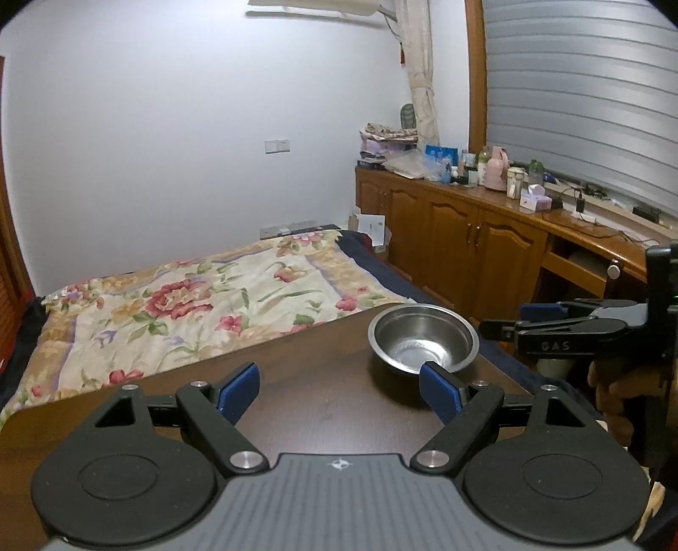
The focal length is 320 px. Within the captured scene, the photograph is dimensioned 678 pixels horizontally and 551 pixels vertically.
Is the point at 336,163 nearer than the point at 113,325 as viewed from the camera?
No

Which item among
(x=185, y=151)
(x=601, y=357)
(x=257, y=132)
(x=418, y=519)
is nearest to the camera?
(x=418, y=519)

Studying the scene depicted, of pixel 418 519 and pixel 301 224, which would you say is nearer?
pixel 418 519

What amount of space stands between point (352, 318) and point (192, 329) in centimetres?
61.3

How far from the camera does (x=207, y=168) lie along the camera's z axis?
5.594 feet

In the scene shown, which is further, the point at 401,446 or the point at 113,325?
the point at 113,325

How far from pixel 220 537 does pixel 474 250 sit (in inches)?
59.22

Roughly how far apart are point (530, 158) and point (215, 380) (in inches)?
69.44

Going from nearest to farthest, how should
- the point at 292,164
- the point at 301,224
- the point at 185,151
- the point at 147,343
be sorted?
1. the point at 147,343
2. the point at 185,151
3. the point at 292,164
4. the point at 301,224

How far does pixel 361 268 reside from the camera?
3.872 ft

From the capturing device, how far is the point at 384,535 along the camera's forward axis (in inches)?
1.58

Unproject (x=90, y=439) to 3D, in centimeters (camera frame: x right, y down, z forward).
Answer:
(-6.3, 3.6, 5.3)

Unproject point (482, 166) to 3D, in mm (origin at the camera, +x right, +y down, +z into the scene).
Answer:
(764, -701, 1492)

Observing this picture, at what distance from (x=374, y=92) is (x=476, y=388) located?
93.25 inches

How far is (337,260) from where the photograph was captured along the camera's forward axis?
4.066 ft

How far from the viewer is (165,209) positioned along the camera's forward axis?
168.2 cm

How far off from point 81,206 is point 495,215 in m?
2.274

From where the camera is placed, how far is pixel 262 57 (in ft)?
4.936

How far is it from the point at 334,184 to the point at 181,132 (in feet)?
3.662

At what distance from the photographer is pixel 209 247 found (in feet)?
6.342

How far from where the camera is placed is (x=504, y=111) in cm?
139.1

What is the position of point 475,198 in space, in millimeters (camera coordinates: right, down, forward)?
(603, -437, 1290)

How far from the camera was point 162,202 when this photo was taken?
65.33 inches
